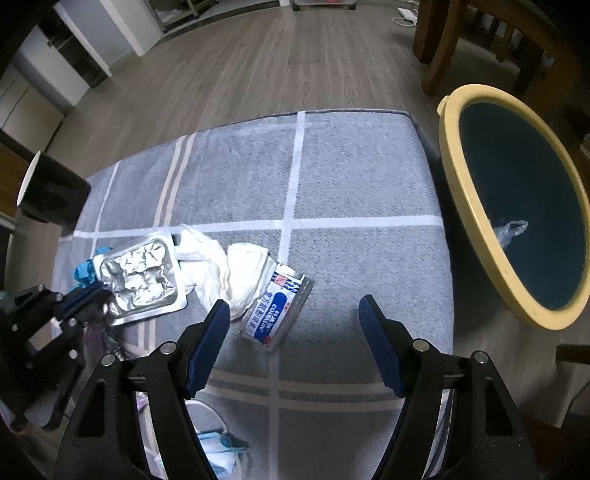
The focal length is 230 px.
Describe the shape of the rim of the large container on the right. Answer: The rim is a rounded oval.
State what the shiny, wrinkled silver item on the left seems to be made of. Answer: It seems to be made of metal foil.
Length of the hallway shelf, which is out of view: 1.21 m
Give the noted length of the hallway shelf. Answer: 1.21 m
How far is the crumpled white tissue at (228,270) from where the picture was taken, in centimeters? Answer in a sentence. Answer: The picture puts the crumpled white tissue at (228,270) at a depth of 15.3 centimetres.
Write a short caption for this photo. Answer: Robot grippers over a cluttered padded surface
